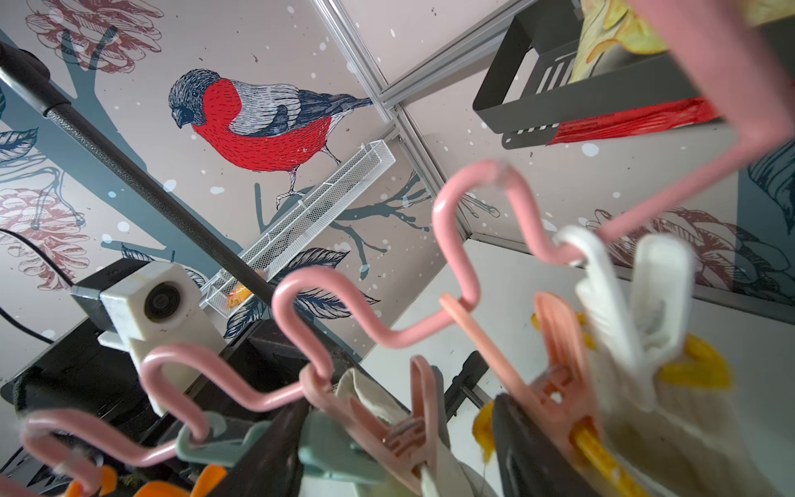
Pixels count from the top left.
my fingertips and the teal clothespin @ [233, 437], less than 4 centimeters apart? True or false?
false
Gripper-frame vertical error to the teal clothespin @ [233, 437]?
3.8 centimeters down
